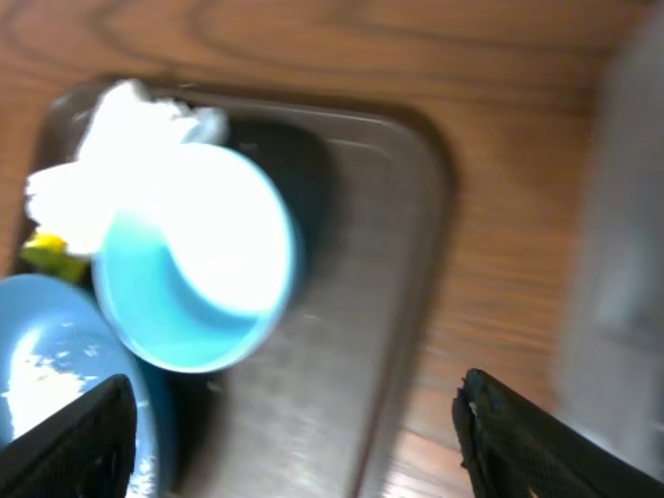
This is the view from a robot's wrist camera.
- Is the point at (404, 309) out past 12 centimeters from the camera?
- Yes.
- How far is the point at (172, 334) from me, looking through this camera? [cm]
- 24.8 centimeters.
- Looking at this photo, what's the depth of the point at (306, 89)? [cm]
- 26.6 centimeters.
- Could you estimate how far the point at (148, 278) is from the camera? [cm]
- 26.5 centimeters.
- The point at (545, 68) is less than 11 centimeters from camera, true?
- No.
